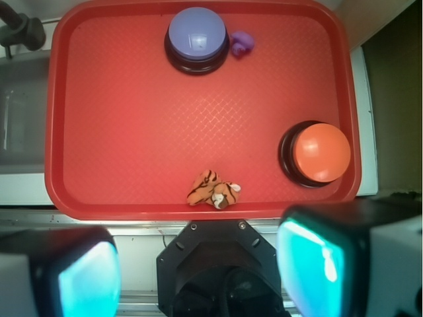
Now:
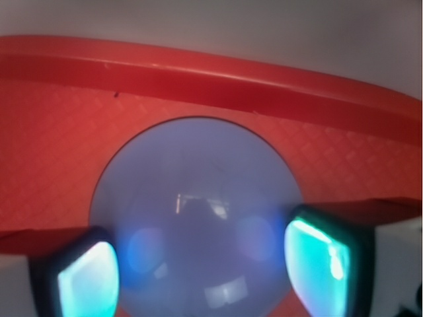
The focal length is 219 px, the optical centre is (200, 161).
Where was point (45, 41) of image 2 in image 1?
out of view
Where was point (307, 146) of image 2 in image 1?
[233, 21]
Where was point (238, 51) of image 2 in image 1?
out of view
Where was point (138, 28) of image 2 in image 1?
out of view
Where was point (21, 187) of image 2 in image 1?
[139, 47]
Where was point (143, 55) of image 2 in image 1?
out of view
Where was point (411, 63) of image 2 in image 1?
out of view
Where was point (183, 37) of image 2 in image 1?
out of view
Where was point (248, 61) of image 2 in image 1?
out of view
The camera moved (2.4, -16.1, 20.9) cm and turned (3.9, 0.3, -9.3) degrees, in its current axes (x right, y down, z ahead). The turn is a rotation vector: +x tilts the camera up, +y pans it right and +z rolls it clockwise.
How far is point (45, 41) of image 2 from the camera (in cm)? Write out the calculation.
In image 1: out of view, so can't triangulate
Depth ≈ 9.2 cm
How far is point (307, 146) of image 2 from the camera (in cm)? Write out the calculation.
In image 1: (233, 21)
Lens distortion: too large to triangulate
Depth ≈ 10.5 cm
